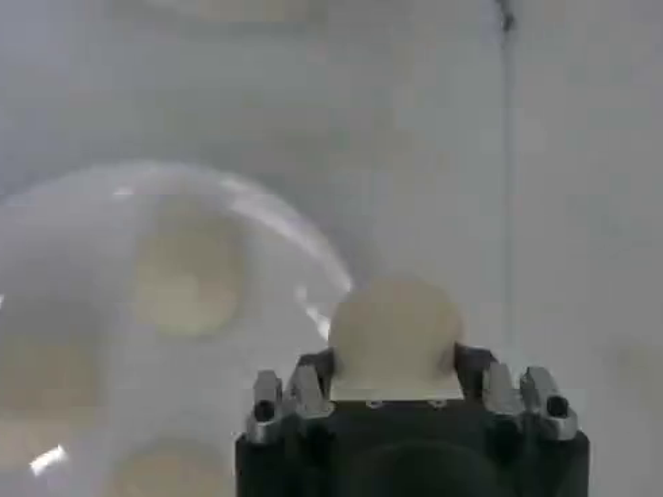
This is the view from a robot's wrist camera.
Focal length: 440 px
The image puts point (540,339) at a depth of 16.1 in.
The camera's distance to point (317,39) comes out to 15.8 in.
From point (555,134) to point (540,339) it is 7.9 in.
